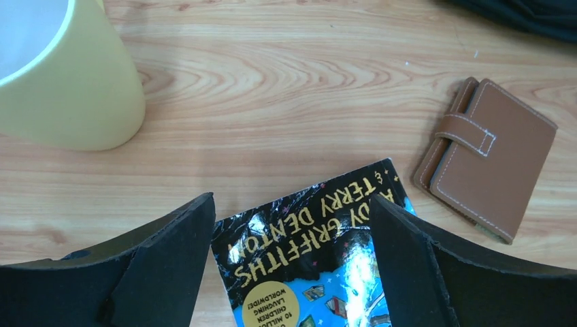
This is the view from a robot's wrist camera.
| can see the pale yellow round cup | Yes |
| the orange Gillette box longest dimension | Not visible |
